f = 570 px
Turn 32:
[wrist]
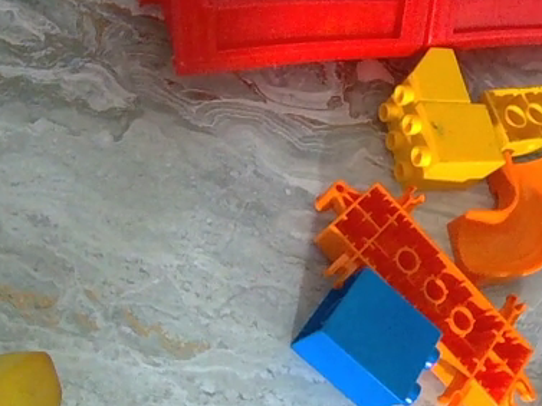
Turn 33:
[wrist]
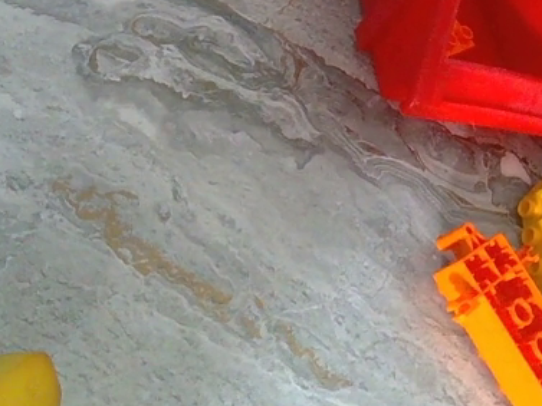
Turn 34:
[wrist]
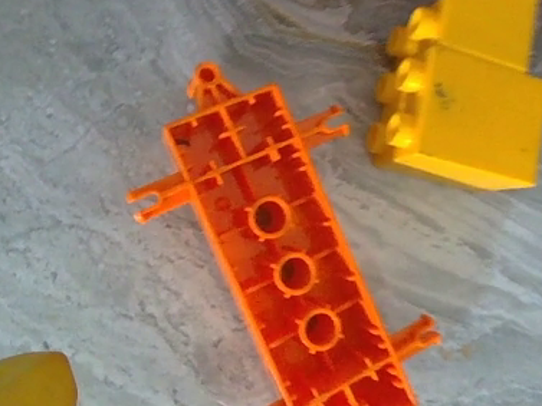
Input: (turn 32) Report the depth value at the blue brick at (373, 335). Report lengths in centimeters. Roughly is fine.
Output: 20 cm.
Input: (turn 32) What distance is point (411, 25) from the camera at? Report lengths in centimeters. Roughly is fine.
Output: 25 cm.
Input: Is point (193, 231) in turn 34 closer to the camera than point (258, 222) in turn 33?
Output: Yes.
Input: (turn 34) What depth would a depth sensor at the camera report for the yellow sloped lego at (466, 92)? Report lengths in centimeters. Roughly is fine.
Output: 15 cm.
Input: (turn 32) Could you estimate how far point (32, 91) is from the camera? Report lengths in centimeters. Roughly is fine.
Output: 23 cm.
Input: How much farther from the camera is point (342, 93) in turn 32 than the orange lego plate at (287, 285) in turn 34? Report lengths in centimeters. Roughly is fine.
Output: 13 cm.
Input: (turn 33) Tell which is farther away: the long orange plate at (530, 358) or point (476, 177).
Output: Point (476, 177).
